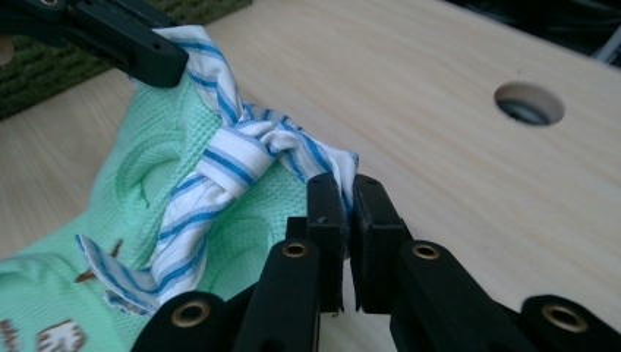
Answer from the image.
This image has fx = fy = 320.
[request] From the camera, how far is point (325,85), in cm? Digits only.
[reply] 26.8
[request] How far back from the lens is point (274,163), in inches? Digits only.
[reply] 4.1
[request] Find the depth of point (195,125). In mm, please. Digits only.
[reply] 111
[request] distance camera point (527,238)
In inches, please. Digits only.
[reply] 7.2
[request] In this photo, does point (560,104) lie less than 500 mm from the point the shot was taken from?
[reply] yes
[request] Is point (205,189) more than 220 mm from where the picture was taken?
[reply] no
